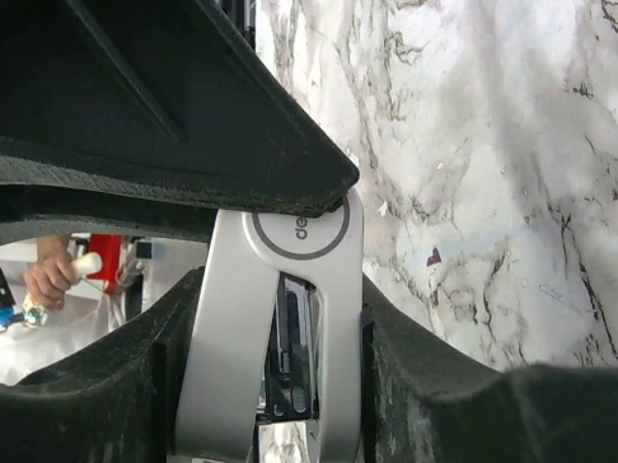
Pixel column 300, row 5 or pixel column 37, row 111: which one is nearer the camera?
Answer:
Pixel column 37, row 111.
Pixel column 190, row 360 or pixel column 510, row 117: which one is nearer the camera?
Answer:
Pixel column 190, row 360.
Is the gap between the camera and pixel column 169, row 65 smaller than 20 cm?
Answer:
Yep.
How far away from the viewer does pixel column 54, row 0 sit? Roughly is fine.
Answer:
About 10 cm.
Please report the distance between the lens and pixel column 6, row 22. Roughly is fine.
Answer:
About 10 cm.
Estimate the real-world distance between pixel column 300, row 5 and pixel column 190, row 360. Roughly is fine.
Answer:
About 34 cm.
